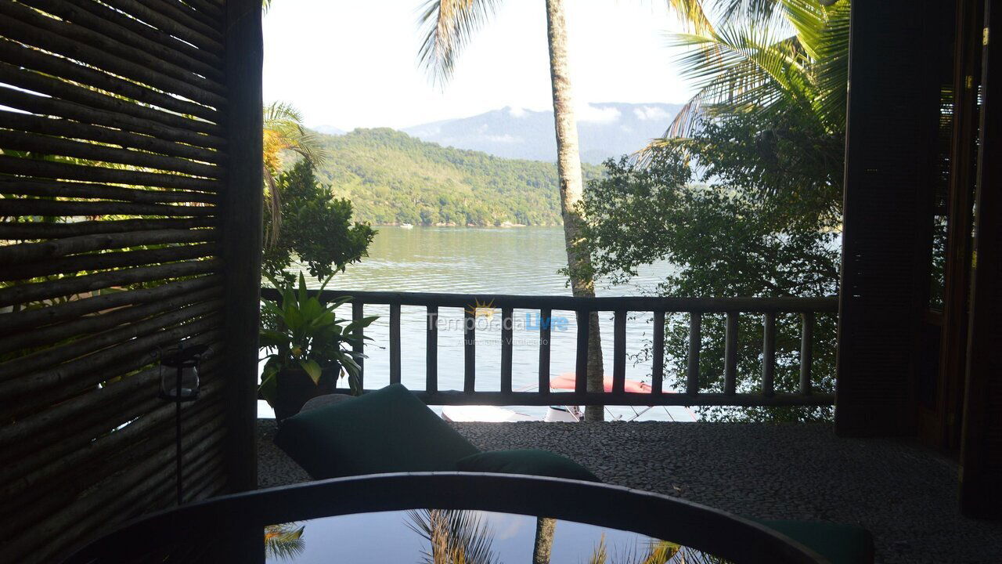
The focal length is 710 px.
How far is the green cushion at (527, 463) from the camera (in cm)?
164.5
